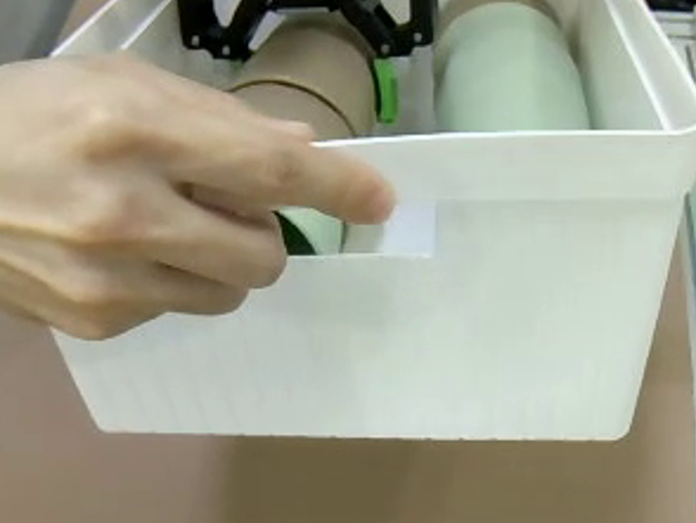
What distance separates the spot at pixel (226, 256) from the camera in cm?
approximately 25.5 centimeters
Judging from the image, how far is the spot at pixel (185, 39) from the spot at pixel (379, 24) in cm?
approximately 10.6 centimeters
Along the viewing direction, how far away is the spot at pixel (185, 39) in cm?
approximately 45.7 centimeters
Guess how far the spot at pixel (379, 24) is from the lens. Give it in cm.
approximately 43.8 centimeters
What distance separates the spot at pixel (358, 512) from the camera in cm?
approximately 53.2 centimeters
which one closer to camera, the spot at pixel (55, 299) or the spot at pixel (294, 3)?
the spot at pixel (55, 299)
10 centimeters: is the spot at pixel (159, 152) farther than that from the camera? Answer yes or no.
yes
